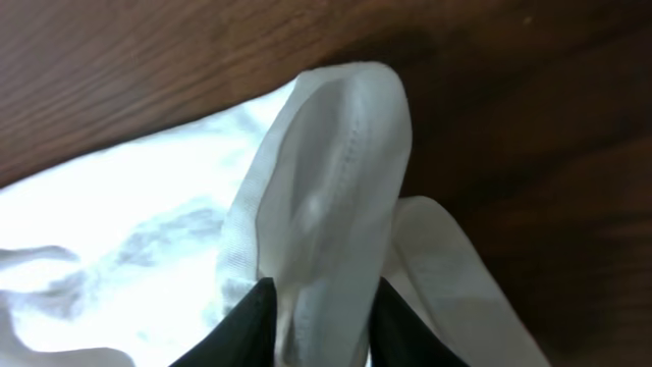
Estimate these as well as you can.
In gripper coordinates, the offset from the fingertips to the white cloth at (246,197) is 0.029 meters to the left, 0.014 meters up and 0.039 meters forward.
